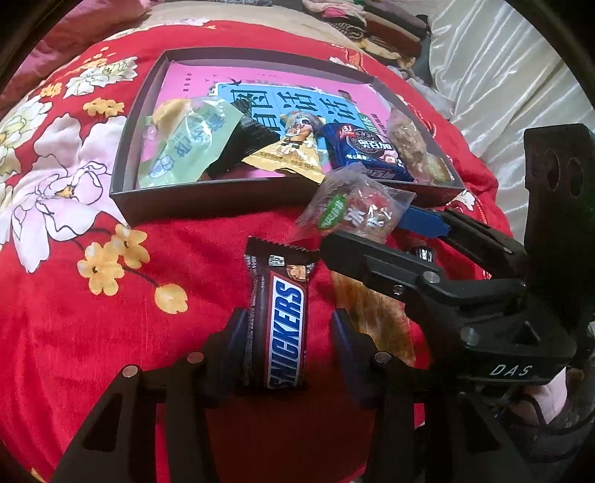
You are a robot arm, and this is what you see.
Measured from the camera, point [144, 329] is 0.09 metres away.
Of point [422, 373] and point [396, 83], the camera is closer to point [422, 373].
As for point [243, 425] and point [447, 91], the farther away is point [447, 91].
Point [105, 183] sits 0.11 metres from the camera.
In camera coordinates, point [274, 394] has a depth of 0.10 metres.
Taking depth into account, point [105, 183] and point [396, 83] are 0.59 metres apart.
